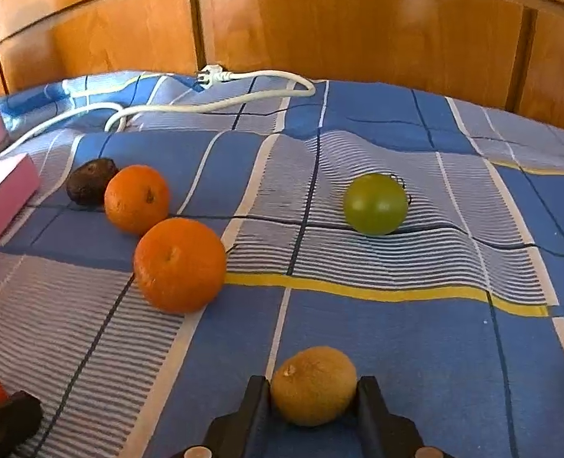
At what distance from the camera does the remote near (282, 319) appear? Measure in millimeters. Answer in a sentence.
This photo doesn't show any remote.
Is it the blue checked bedspread near (497, 351) or point (228, 207) that's closer to the camera? Answer in a sentence.
The blue checked bedspread near (497, 351) is closer to the camera.
